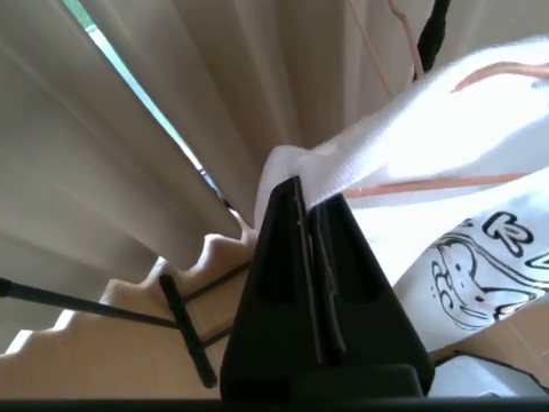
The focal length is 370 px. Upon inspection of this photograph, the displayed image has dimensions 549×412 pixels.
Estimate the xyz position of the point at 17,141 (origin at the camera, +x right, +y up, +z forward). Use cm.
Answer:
(-40.7, 10.2, 58.6)

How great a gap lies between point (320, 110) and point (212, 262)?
2.108 ft

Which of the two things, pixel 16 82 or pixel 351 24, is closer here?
pixel 16 82

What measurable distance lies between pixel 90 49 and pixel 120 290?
3.175ft

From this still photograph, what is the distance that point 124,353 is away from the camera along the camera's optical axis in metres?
1.22

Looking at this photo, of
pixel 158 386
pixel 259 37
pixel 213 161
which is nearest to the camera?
pixel 259 37

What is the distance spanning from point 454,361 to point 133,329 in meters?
0.98

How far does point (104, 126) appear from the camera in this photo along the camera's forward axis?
0.67 metres

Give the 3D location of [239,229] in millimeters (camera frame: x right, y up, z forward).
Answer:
(-122, -82, 1300)

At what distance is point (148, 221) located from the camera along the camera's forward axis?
969 mm

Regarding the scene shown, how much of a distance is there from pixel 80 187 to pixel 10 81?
0.865 feet

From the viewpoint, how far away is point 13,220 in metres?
0.70

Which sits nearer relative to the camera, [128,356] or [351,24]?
[351,24]

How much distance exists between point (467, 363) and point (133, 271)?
0.94 meters

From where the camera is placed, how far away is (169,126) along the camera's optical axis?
743 mm

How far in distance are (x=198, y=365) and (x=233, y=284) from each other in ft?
0.90

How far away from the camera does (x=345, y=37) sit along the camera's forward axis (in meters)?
0.79

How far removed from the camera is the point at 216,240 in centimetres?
132.7

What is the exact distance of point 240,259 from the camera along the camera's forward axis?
128.9cm

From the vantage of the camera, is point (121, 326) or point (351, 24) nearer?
point (351, 24)

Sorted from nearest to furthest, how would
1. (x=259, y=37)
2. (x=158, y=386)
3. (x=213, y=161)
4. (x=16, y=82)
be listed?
1. (x=16, y=82)
2. (x=259, y=37)
3. (x=213, y=161)
4. (x=158, y=386)

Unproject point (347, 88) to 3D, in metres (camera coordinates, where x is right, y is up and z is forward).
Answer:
(0.186, 0.301, 0.955)

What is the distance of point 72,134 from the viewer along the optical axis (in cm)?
64.0
